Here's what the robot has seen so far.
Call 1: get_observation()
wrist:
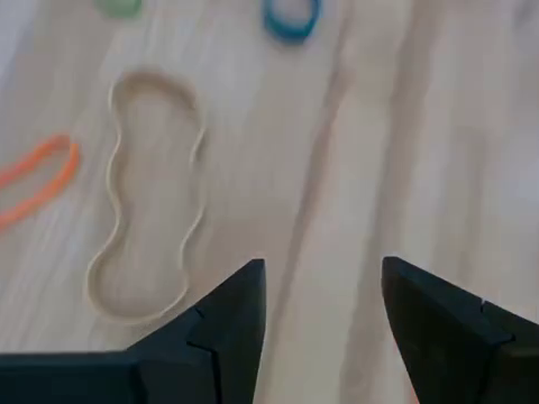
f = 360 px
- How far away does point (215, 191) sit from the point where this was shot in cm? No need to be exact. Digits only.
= 22
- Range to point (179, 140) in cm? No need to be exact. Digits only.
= 22
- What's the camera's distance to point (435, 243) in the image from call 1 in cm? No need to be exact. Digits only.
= 23
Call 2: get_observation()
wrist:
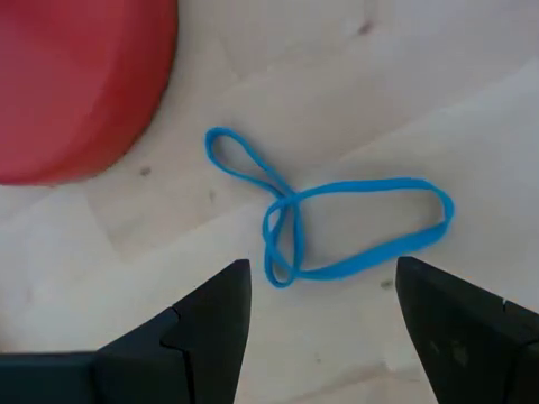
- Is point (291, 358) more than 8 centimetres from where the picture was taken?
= yes
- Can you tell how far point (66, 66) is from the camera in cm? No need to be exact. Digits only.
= 14
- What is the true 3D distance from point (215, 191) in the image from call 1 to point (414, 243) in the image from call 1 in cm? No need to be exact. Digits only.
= 13
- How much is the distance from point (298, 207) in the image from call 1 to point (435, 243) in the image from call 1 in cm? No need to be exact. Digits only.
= 9
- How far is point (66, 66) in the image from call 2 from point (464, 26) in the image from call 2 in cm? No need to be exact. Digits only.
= 14
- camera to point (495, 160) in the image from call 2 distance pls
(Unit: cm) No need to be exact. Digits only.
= 13
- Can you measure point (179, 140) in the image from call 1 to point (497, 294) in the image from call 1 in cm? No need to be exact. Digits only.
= 23
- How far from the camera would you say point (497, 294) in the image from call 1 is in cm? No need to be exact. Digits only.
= 23
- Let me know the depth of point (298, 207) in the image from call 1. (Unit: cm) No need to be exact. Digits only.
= 22
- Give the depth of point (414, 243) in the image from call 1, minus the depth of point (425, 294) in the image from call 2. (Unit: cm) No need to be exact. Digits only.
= 15
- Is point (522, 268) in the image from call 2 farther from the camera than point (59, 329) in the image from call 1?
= no
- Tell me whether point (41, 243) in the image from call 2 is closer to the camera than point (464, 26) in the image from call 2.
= no
